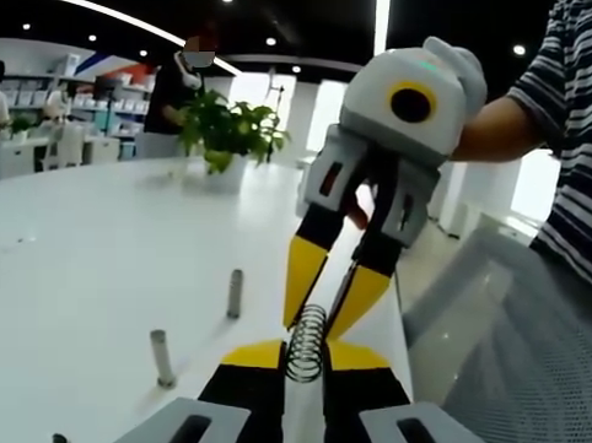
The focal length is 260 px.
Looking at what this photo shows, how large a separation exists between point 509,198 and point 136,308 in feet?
14.640

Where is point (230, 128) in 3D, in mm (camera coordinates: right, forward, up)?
(-207, 756, 290)

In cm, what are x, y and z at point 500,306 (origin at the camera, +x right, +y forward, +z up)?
(22.2, 20.8, -9.4)

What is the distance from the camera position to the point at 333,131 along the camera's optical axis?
16.3 cm

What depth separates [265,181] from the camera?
1.178m

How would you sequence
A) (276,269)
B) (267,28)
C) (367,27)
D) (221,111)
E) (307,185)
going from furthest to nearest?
(267,28) > (367,27) > (221,111) > (276,269) > (307,185)

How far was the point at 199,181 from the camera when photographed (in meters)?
0.915

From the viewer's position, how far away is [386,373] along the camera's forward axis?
71 mm

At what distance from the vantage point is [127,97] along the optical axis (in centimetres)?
362.9

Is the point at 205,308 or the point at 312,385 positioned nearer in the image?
the point at 312,385

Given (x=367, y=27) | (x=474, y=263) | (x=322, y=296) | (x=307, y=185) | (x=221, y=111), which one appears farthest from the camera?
(x=367, y=27)

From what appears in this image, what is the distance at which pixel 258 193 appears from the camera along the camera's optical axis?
90.8 centimetres

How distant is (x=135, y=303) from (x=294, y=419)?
206 mm

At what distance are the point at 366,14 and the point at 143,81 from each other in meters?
4.239

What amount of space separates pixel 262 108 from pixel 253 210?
36.1 cm

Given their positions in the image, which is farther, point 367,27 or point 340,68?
point 340,68

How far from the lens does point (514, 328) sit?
175mm

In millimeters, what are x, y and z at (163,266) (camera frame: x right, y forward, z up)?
(-187, 330, -64)

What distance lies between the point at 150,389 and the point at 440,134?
0.895 feet

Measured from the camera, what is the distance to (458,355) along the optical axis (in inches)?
8.84

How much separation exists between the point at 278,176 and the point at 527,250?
127.4 centimetres

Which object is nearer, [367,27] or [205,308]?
[205,308]

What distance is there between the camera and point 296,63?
4326 mm
